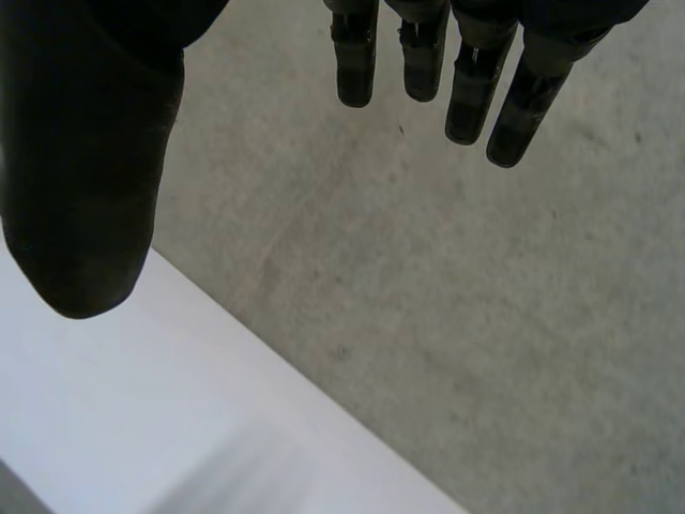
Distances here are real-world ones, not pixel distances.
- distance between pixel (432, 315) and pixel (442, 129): 294 millimeters
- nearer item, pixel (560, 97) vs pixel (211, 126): pixel (560, 97)
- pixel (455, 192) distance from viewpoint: 658 millimeters
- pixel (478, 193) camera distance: 649 millimeters
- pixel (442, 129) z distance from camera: 662 millimeters
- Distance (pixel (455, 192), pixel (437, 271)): 127 millimeters
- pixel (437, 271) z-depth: 666 millimeters
